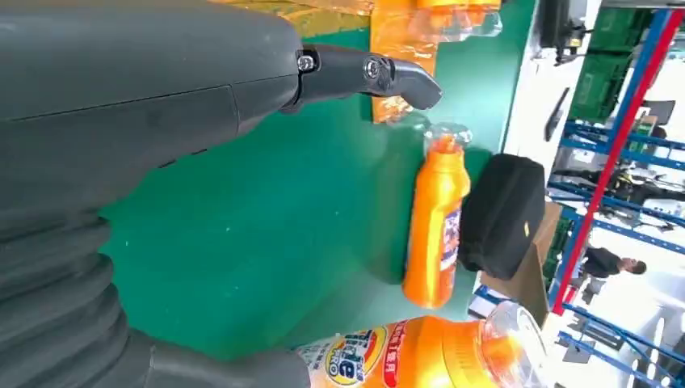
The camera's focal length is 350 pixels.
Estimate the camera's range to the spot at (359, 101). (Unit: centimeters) 35.8 cm
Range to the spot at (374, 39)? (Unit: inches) 13.0 in
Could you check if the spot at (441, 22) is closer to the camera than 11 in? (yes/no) no
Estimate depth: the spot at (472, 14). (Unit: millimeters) 365 mm
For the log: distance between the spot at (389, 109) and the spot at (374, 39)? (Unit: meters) 0.078 m
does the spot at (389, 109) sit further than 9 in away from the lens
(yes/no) yes
